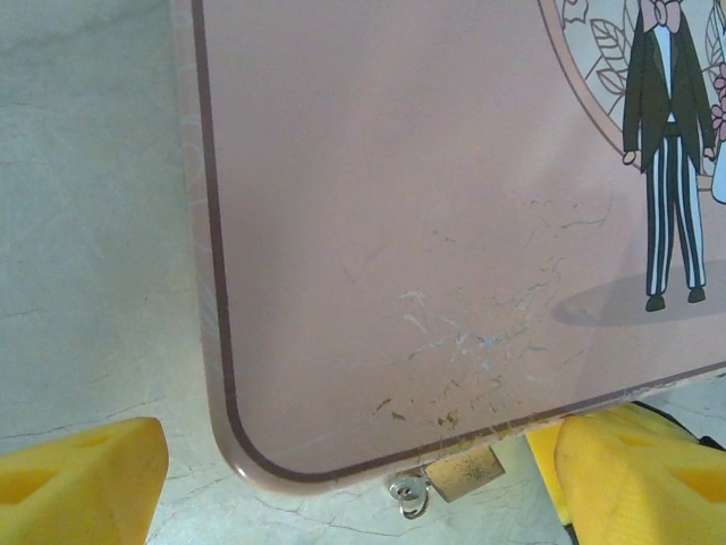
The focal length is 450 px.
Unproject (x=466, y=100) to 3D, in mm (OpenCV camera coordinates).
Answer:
(19, -31, 78)

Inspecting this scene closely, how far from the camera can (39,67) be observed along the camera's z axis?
12.4cm

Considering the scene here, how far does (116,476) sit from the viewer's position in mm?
76

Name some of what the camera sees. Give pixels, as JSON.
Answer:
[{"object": "padlock", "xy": [465, 472]}]

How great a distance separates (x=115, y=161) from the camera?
132 millimetres

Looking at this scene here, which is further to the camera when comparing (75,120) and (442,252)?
(75,120)

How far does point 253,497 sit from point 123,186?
10.9 centimetres

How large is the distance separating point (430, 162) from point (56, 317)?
0.380 feet

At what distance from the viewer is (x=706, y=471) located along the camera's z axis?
0.231 ft

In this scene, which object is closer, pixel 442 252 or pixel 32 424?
pixel 442 252

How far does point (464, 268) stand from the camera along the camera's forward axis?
79 millimetres

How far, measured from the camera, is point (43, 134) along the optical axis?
12.5 centimetres

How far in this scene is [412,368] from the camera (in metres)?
0.074

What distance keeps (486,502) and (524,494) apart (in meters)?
0.021

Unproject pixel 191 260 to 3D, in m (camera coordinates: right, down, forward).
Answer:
(-0.053, -0.004, 0.141)

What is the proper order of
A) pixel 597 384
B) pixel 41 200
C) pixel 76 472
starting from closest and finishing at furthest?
pixel 76 472 < pixel 597 384 < pixel 41 200

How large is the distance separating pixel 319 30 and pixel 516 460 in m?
0.190

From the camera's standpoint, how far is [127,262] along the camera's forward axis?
134mm
